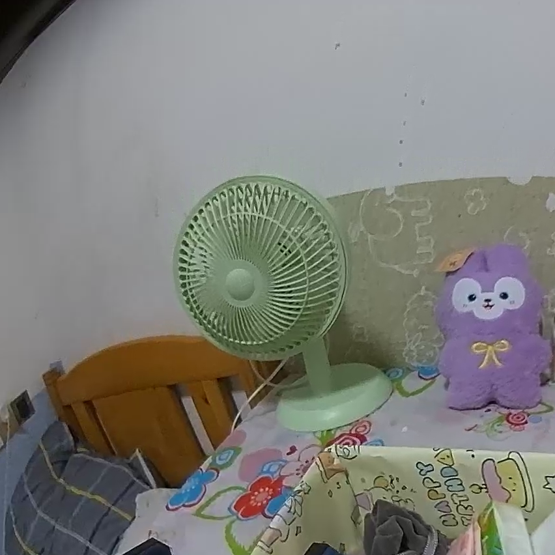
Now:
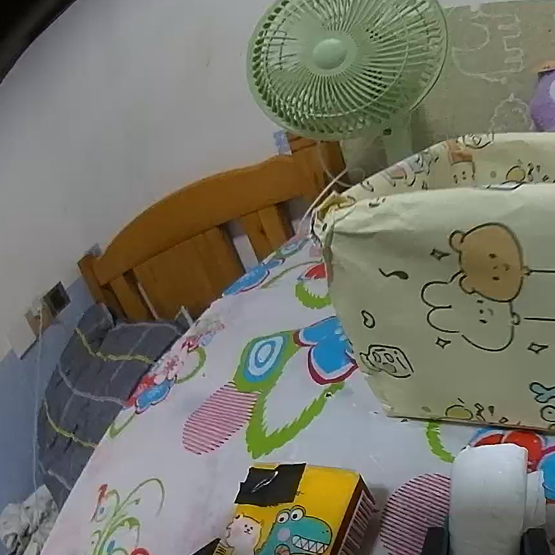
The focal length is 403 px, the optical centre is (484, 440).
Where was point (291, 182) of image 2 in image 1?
[229, 362]
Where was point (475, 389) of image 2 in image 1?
out of view
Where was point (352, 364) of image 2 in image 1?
out of view
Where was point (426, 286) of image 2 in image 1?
out of view
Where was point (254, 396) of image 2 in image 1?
out of view
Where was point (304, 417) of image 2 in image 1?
out of view
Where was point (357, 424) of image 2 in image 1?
out of view
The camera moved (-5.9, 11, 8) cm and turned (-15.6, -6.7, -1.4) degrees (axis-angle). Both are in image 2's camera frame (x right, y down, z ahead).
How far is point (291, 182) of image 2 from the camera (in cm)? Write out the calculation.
Same point in image 1: (229, 362)
Lens distortion: too large to triangulate
Depth by eye ≈ 50.0 cm
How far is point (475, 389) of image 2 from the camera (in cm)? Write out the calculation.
Same point in image 1: out of view, so can't triangulate
Depth by eye ≈ 14.5 cm
